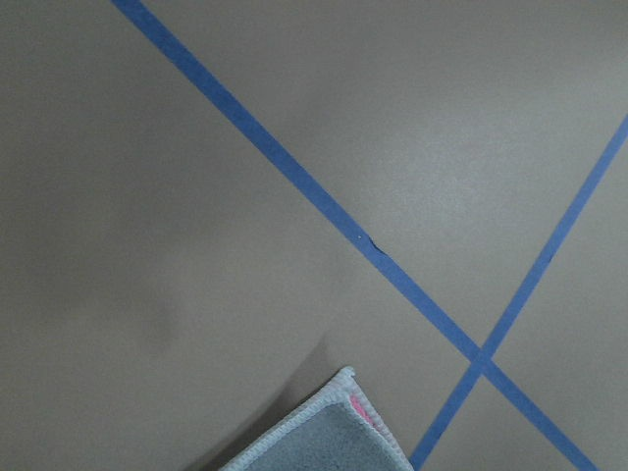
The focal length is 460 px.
| distance from the spot at pixel (196, 264) to the spot at pixel (479, 341) (centimetres) | 17 |
| the spot at pixel (260, 73) observed depth (centimetres) | 23 |
| depth order the spot at pixel (60, 264) vs the spot at pixel (479, 341) - farther | spot at pixel (479, 341) |
| the spot at pixel (260, 73)–the spot at pixel (407, 286) distance (centimetres) | 14 |
| nearer of the spot at pixel (407, 286) and the spot at pixel (196, 264) | spot at pixel (196, 264) |
| depth reading for the spot at pixel (59, 287) (centimetres) | 19 |
| real distance the spot at pixel (289, 231) to the spot at pixel (60, 264) (centimetres) | 10 |
| the spot at pixel (289, 231) z-depth (centimetres) | 23 |
